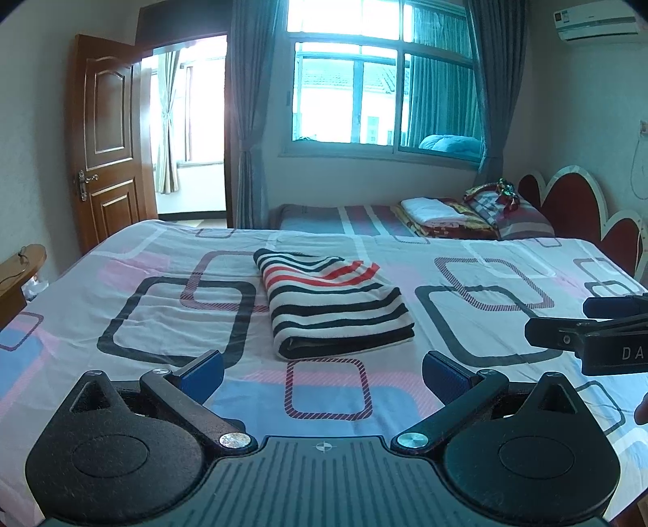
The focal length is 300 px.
### Would you be wrong to say the red headboard seen at (575, 207) is in neither the centre nor the left of the picture?
A) no
B) yes
A) no

### After turning this image 90 degrees to the right, is the red headboard seen at (575, 207) in the bottom or top half?
A) bottom
B) top
A) bottom

